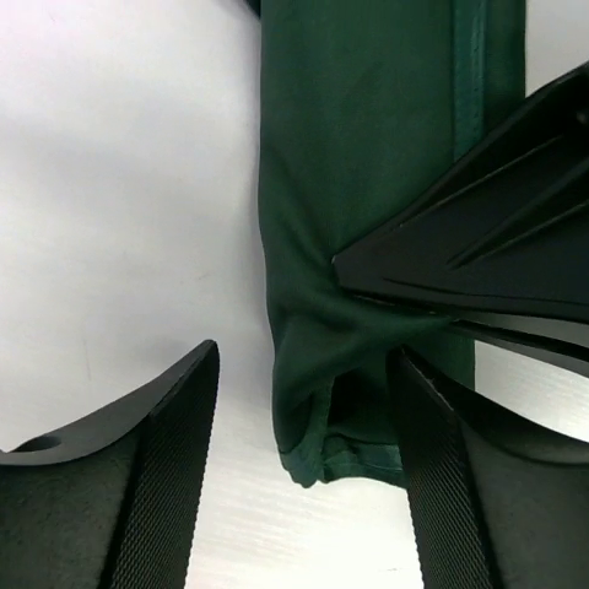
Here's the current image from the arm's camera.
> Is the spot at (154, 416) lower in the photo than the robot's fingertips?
Yes.
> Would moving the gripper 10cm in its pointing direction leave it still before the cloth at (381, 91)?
No
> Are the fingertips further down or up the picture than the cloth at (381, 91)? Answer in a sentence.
The fingertips are further down in the picture.
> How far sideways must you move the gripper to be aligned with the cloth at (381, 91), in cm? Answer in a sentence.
The left/right gap between the gripper fingers and the cloth at (381, 91) measures 2.3cm to the right.
